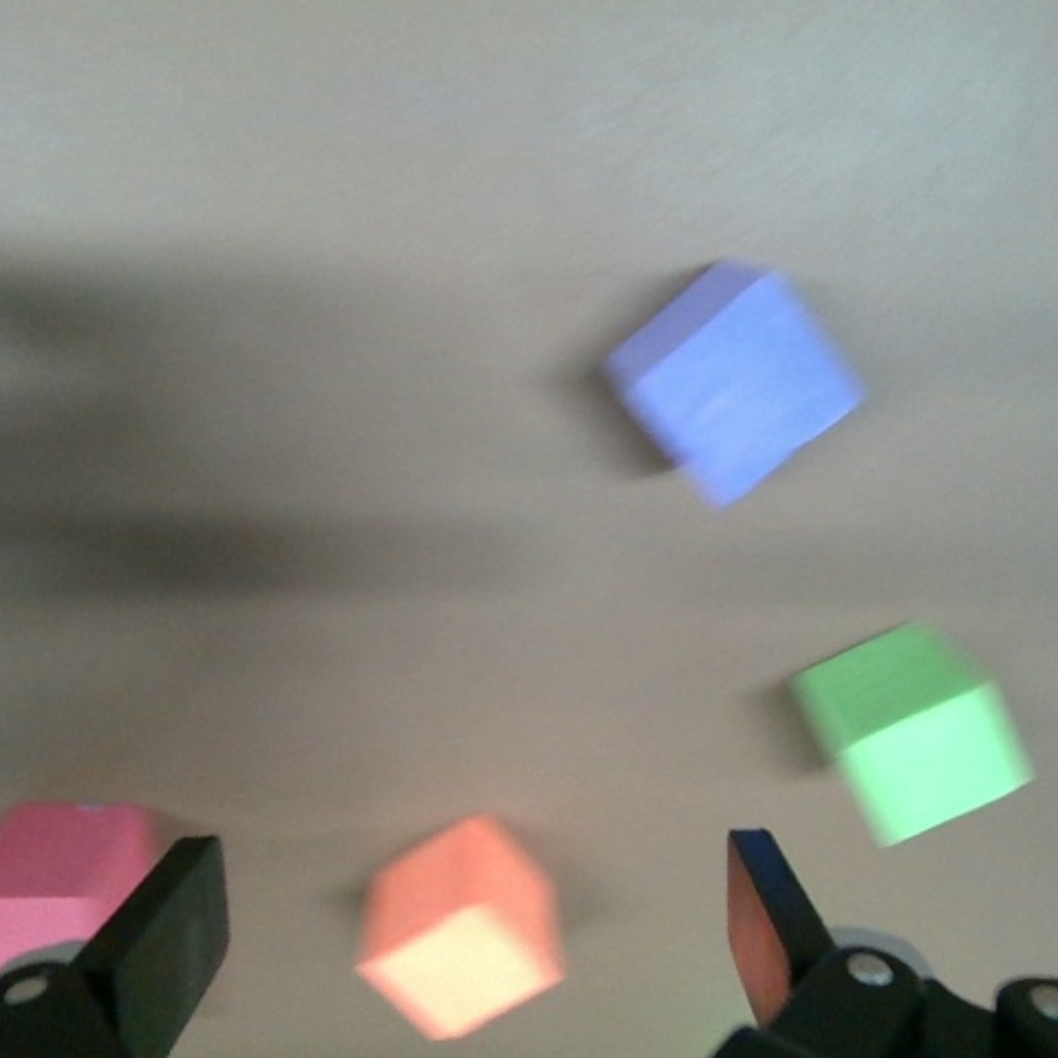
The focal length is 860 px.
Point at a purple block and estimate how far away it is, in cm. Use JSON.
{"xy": [735, 380], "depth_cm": 29.0}
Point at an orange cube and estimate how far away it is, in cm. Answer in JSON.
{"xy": [461, 926], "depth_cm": 36.6}
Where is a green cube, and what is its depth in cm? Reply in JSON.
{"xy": [913, 730], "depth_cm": 34.5}
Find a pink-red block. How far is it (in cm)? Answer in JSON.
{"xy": [47, 893], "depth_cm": 34.2}
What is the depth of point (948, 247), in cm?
33.4
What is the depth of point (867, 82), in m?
0.311
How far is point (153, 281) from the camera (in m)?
0.320
